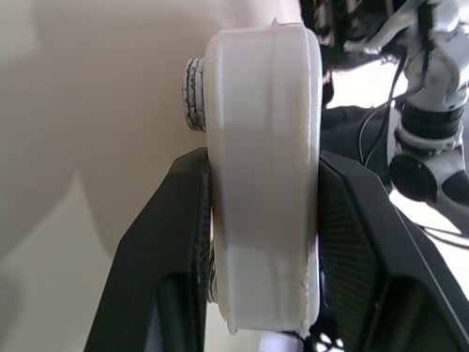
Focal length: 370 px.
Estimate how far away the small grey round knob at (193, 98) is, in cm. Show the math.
True size ≈ 2.0 cm
Endpoints: (192, 58), (195, 130)
Apparent size = √((195 − 192)² + (130 − 58)²) = 72 px
Distance from the camera = focal length × true size / apparent size = 370 × 2.0 / 72 = 10.3 cm
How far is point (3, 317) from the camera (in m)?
0.077
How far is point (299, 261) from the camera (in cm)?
8.9
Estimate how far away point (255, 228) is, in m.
0.089
